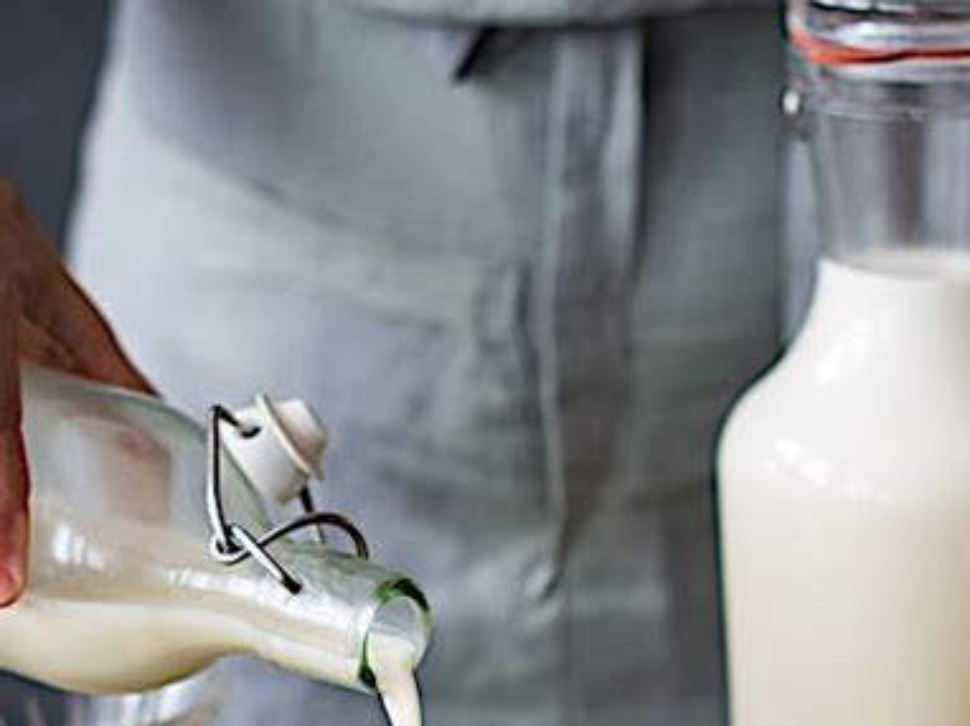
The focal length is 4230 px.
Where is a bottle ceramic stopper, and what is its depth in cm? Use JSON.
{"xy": [280, 445], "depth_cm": 98.2}
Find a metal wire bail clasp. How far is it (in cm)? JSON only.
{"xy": [239, 534], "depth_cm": 92.5}
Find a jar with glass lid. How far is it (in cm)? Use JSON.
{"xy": [902, 440], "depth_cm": 104.0}
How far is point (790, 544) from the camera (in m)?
1.06
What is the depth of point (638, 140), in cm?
116.4
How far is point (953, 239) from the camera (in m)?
1.07
